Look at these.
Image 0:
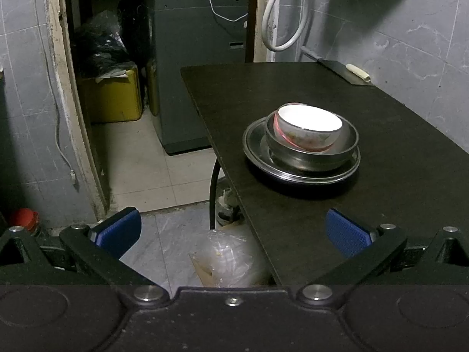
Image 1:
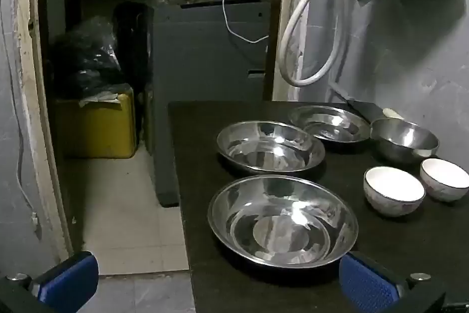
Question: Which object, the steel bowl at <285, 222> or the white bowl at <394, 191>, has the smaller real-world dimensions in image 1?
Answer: white bowl

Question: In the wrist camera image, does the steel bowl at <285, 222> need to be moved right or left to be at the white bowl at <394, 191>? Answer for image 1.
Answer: right

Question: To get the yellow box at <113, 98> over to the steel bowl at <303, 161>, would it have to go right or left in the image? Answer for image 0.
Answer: right

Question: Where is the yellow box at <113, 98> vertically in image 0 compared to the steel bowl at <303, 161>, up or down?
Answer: up

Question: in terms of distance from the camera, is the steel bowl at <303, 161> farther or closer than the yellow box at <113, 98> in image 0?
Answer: closer

